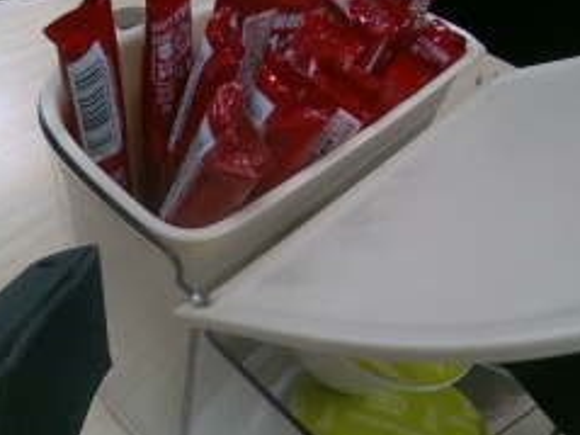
**Question:** which is nearer, the spot at (175, 426) or the spot at (47, 234)
**Answer:** the spot at (175, 426)

**Question:** Estimate how far from the lens the spot at (241, 173) is.
**Answer:** ~11.3 centimetres

**Question:** Depth estimate for the spot at (57, 224), please.
**Answer:** ~27.3 centimetres

**Question:** Work out which of the spot at (231, 122) and the spot at (275, 81) is closer to the camera.
**Answer:** the spot at (231, 122)

